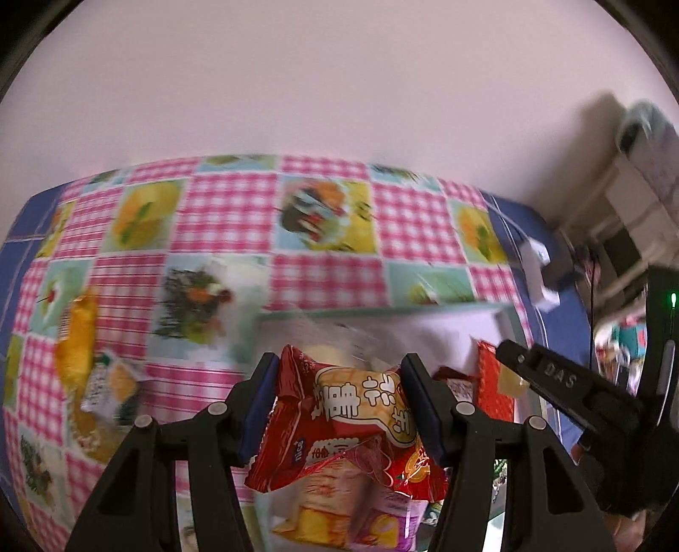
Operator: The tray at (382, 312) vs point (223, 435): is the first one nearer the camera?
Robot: nope
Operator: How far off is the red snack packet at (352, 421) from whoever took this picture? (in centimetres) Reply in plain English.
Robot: Along the camera's viewing axis, the red snack packet at (352, 421) is 7.8 cm out.
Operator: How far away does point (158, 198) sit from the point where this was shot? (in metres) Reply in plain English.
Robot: Measured from the camera, point (158, 198) is 0.273 m away.
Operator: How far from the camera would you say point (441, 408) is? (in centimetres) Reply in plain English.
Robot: Point (441, 408) sits 7.2 cm from the camera.
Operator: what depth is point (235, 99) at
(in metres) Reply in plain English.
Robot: In this image, the depth of point (235, 99) is roughly 0.252 m.
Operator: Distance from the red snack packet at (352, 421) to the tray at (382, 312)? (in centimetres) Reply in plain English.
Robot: The tray at (382, 312) and the red snack packet at (352, 421) sit about 17.3 cm from each other.
